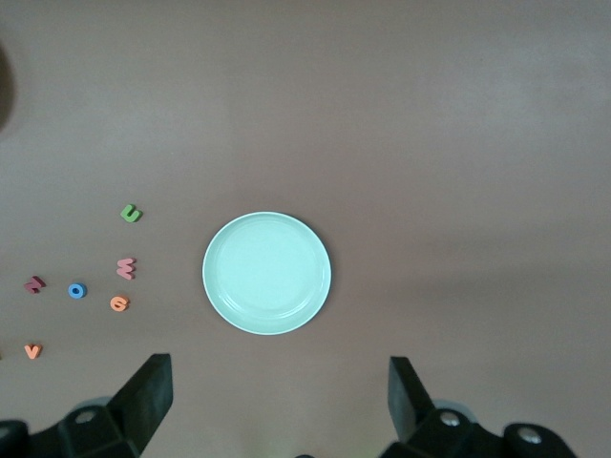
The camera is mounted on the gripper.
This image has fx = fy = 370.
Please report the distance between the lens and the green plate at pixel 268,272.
59.3cm
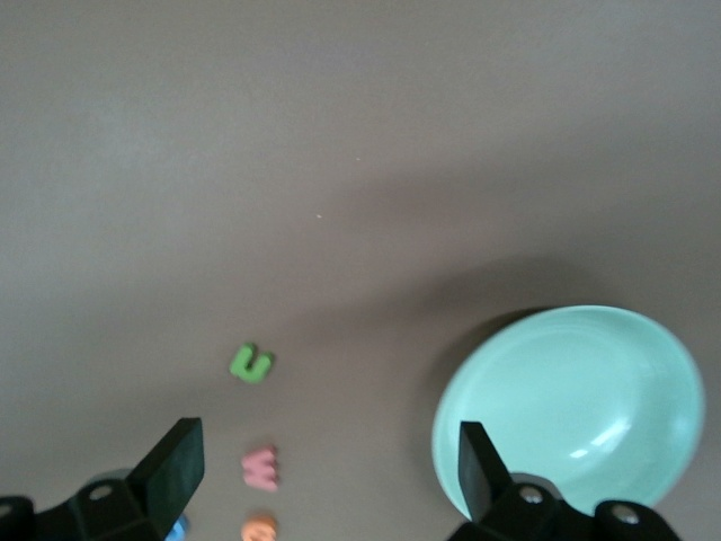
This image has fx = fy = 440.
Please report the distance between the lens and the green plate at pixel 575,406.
33.2cm
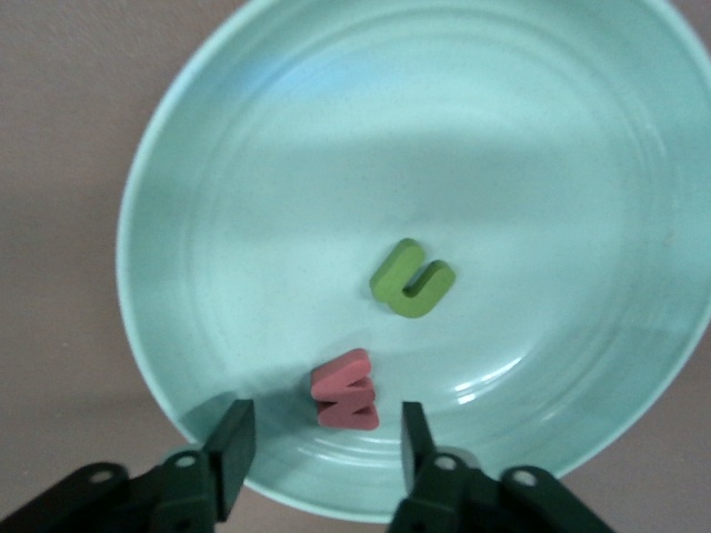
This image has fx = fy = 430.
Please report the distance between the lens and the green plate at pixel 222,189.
13.2cm
